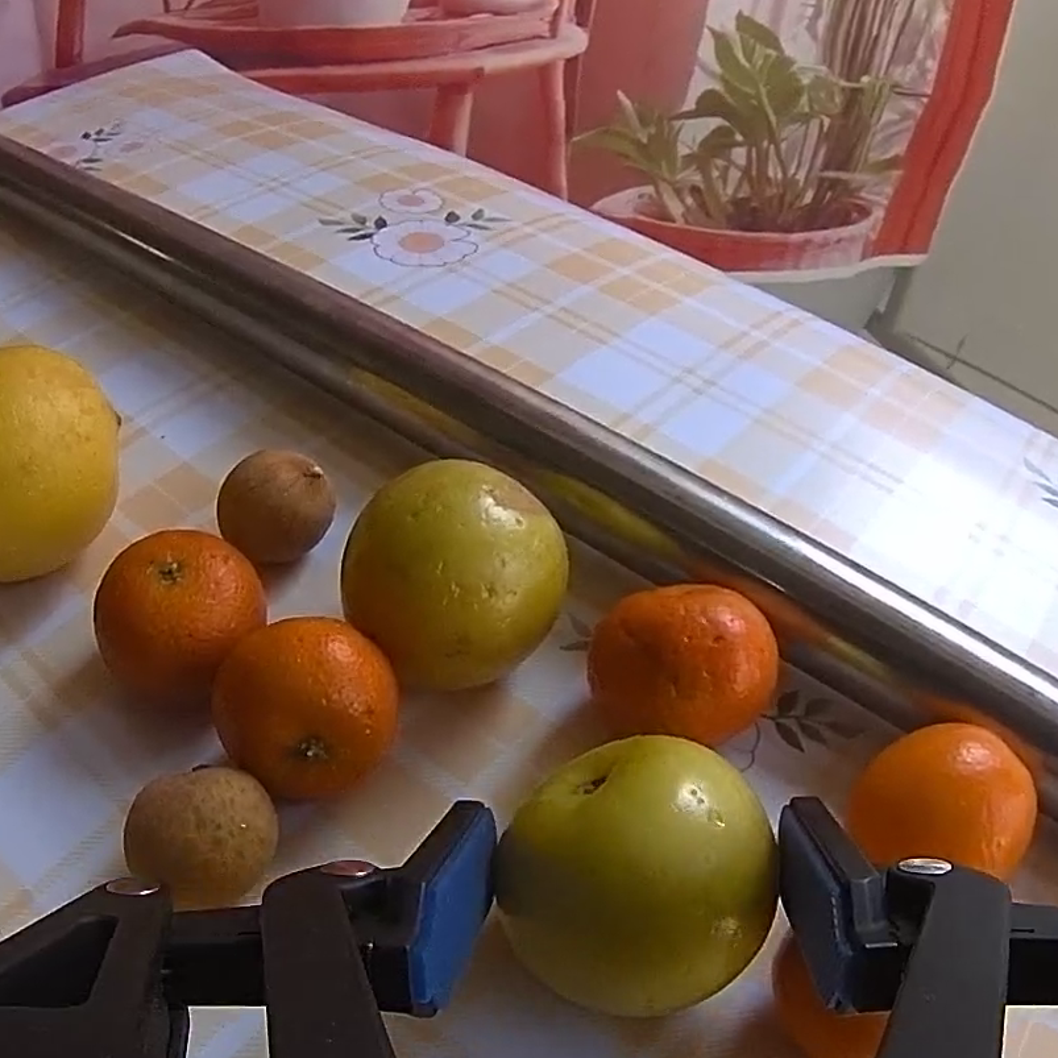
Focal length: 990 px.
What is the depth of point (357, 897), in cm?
9.9
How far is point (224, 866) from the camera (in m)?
0.157
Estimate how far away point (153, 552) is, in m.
0.185
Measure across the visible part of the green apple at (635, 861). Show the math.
Physical span ~ 4.0 cm
Edge pixels: (635, 735), (635, 1019)
Span in pixels = 1019 - 735 = 284 px
